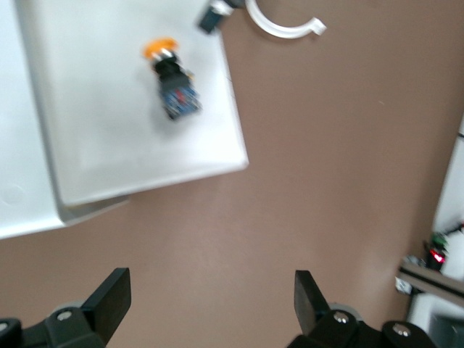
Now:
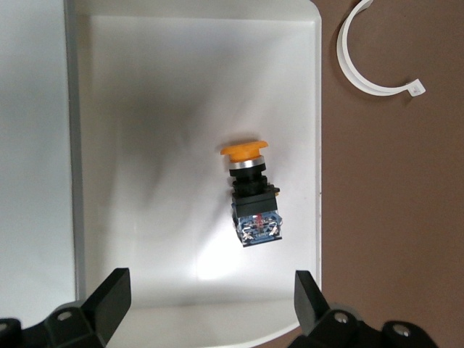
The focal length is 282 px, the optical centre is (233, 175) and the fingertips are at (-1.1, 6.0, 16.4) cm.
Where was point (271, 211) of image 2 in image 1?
[189, 88]
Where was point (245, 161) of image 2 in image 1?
[160, 52]
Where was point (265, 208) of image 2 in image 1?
[183, 84]
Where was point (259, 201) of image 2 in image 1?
[177, 79]
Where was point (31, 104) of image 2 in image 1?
out of view
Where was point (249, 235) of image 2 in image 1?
[176, 108]
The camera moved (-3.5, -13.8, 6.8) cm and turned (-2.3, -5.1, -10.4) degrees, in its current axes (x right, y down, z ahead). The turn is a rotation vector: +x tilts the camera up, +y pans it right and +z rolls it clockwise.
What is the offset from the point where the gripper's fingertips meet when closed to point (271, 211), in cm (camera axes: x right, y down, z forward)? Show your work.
In image 1: (189, 88)
Lens distortion: small
Without the rotation = (189, 88) rotated by (2.3, 5.1, 10.4) degrees = (231, 72)
Disparity in y = 72 - 211 = -139 px
Pixels from centre = 72 - 175 = -103 px
Depth = (focal length × move down - pixels from centre × move ahead) / disparity = (282 × (-13.8) - (-103) × 6.8) / (-139) = (-3891.6 - (-700.4)) / (-139) = -3191.2 / (-139) = 23.0 cm
Right of the camera = (x - centre x) × depth / focal length = (271 - 233) × 23.0 / 282 = 3.1 cm
Down from the camera = (y - centre y) × depth / focal length = (211 - 175) × 23.0 / 282 = 2.9 cm
Offset = (right, down, depth) - fingertips = (3.1, 2.9, 23.0) - (-1.1, 6.0, 16.4) = (4.2, -3.1, 6.6) cm
Between the fingers? no
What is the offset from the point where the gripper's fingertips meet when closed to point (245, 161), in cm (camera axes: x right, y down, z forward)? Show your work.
In image 1: (160, 52)
Lens distortion: small
Without the rotation = (160, 52) rotated by (2.3, 5.1, 10.4) degrees = (209, 31)
Disparity in y = 31 - 161 = -130 px
Pixels from centre = 31 - 175 = -144 px
Depth = (focal length × move down - pixels from centre × move ahead) / disparity = (282 × (-13.8) - (-144) × 6.8) / (-130) = (-3891.6 - (-979.2)) / (-130) = -2912.4 / (-130) = 22.4 cm
Right of the camera = (x - centre x) × depth / focal length = (245 - 233) × 22.4 / 282 = 1.0 cm
Down from the camera = (y - centre y) × depth / focal length = (161 - 175) × 22.4 / 282 = -1.1 cm
Offset = (right, down, depth) - fingertips = (1.0, -1.1, 22.4) - (-1.1, 6.0, 16.4) = (2.1, -7.1, 6.0) cm
Between the fingers? no
